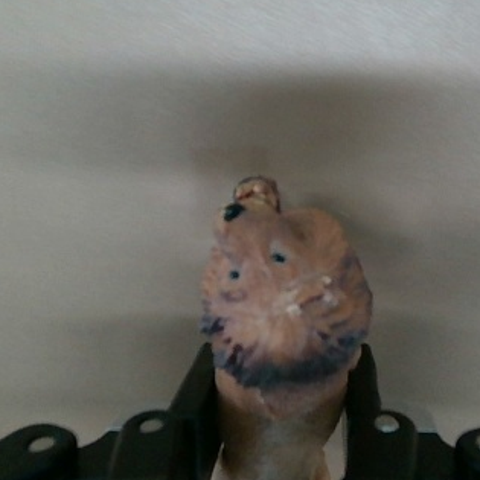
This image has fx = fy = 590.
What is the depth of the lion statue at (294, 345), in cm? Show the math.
Physical size ~ 2.8 cm
Endpoints: (211, 345), (361, 345)
Apparent size = 361 - 211 = 150 px
Depth = focal length * physical size / apparent size = 590 * 2.8 / 150 = 11.0 cm
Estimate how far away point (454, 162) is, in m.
0.174
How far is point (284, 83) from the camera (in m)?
0.170
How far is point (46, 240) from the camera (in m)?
0.179
